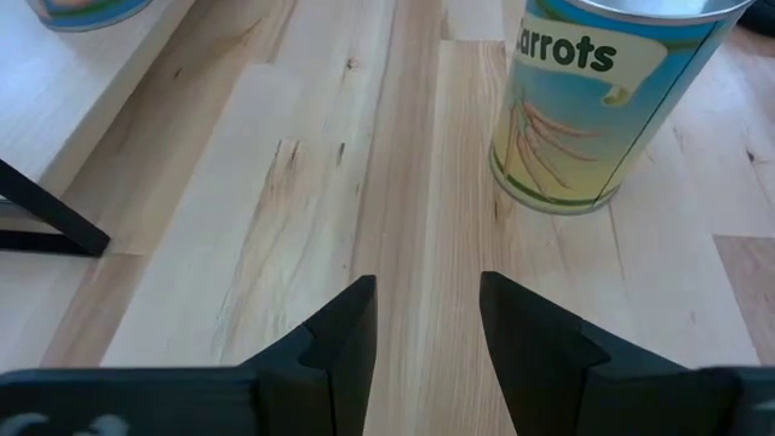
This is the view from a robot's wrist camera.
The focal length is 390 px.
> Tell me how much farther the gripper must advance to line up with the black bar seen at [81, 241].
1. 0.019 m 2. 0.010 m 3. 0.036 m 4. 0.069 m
4
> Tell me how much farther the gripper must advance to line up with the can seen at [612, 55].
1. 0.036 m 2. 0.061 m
1
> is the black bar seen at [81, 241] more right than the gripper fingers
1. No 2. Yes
1
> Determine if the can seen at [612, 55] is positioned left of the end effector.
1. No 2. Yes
1
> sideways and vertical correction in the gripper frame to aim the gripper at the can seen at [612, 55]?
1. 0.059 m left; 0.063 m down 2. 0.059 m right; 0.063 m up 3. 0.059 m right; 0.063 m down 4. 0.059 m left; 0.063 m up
2
